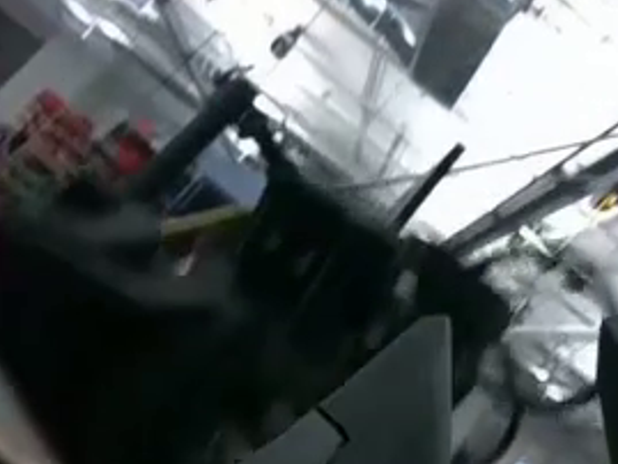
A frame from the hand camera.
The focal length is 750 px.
> Is the point at (8, 315) set back farther from the camera than the point at (554, 292)? True or false?
False
> In this picture, how far from the camera is the point at (173, 315)? Answer in meters.
0.207 m
> The point at (129, 428) is how far from the camera? Answer in meters.
0.204 m
> Would the point at (106, 370) be farther from the viewpoint than the point at (439, 426)? True or false?
True
